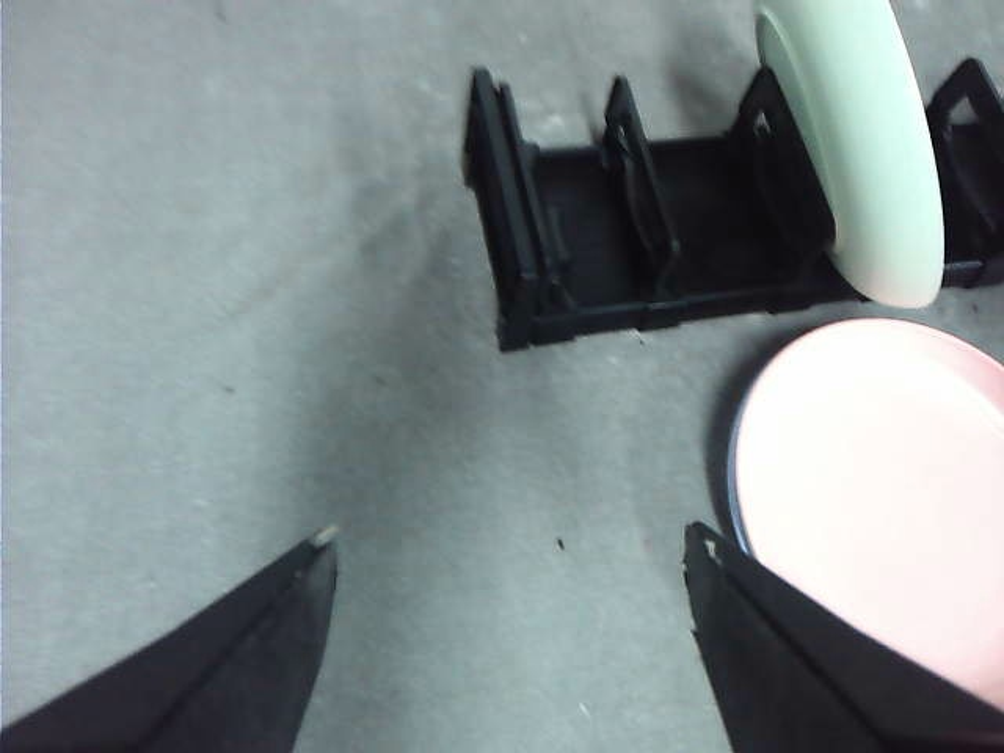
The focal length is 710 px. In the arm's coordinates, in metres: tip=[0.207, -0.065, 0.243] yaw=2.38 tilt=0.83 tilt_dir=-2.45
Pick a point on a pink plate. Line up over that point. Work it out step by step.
Pink plate: at (877, 487)
Going straight down, the gripper lands at: (458, 663)
Error right in the picture ≈ 0.221 m
Error up in the picture ≈ 0.089 m
Picture right, in the arm's axes = (cos(yaw), sin(yaw)) = (cos(2.38), sin(2.38)) = (-0.724, 0.690)
Picture up, in the arm's axes = (-sin(yaw), cos(yaw)) = (-0.690, -0.724)
Move = error right × picture right + error up × picture up = 0.221 × (-0.724, 0.690) + 0.089 × (-0.690, -0.724) = (-0.221, 0.088) m
Goal = tip + move = (0.207, -0.065) + (-0.221, 0.088) = (-0.014, 0.023) m
Length of the move = √((-0.221)² + 0.088²) = 0.238 m
Lined up before the move (within 0.02 m)? 0.238 ≥ 0.02, so no
